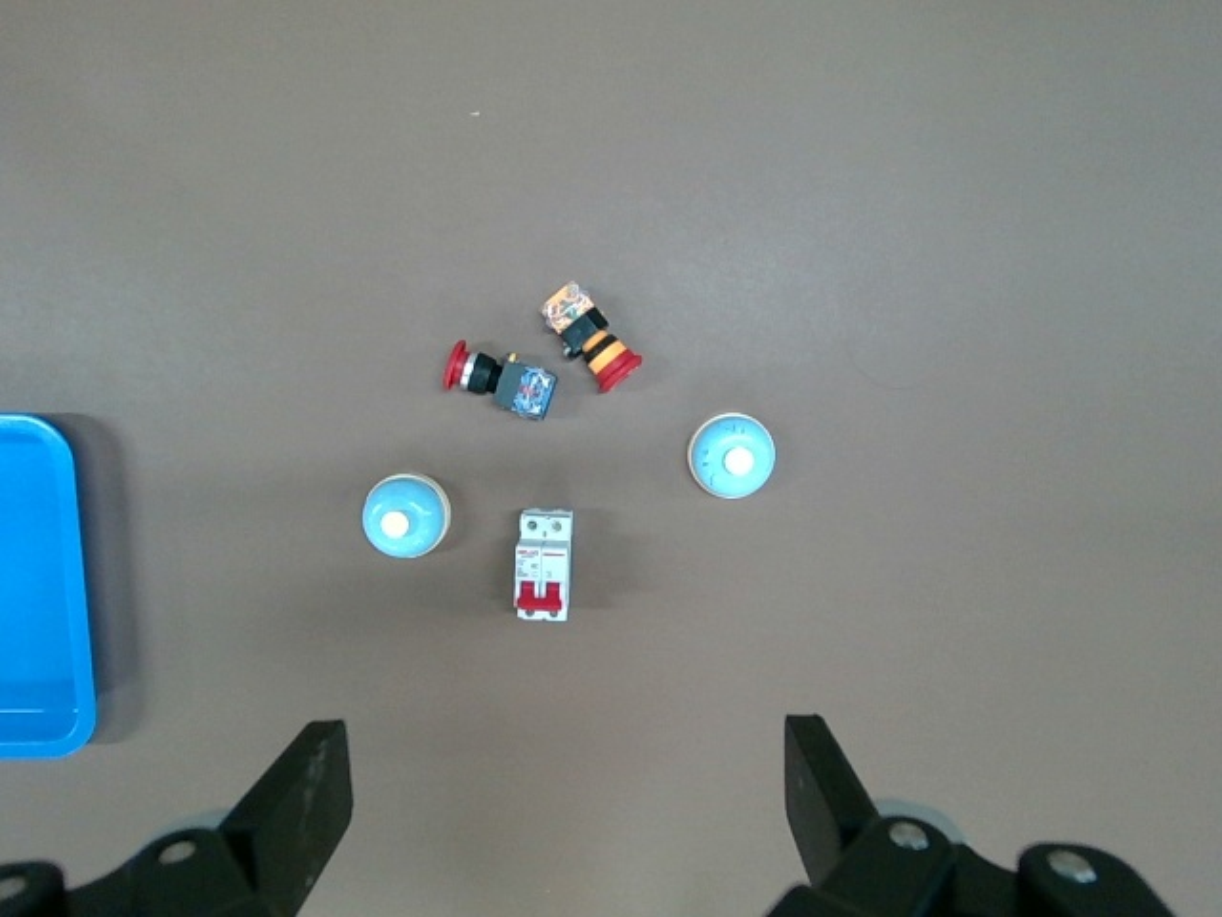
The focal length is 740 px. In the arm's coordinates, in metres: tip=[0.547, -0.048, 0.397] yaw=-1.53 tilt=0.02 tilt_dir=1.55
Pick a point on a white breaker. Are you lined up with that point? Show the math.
White breaker: pixel (545, 530)
Going straight down, the gripper lands at: (606, 479)
Offset right in the picture: about -0.043 m
Offset up in the picture: about -0.029 m
Picture right, in the arm's axes = (cos(yaw), sin(yaw)) = (cos(-1.53), sin(-1.53)) = (0.041, -0.999)
Picture up, in the arm's axes = (-sin(yaw), cos(yaw)) = (0.999, 0.041)
Move = offset right * picture right + offset up * picture up = -0.043 * (0.041, -0.999) + (-0.029) * (0.999, 0.041) = (-0.031, 0.042) m
New position = tip + move = (0.547, -0.048) + (-0.031, 0.042) = (0.516, -0.006) m
Length of the move = sqrt((-0.031)^2 + 0.042^2) = 0.052 m
Lined up (within 0.02 m)? 0.052 >= 0.02, so no
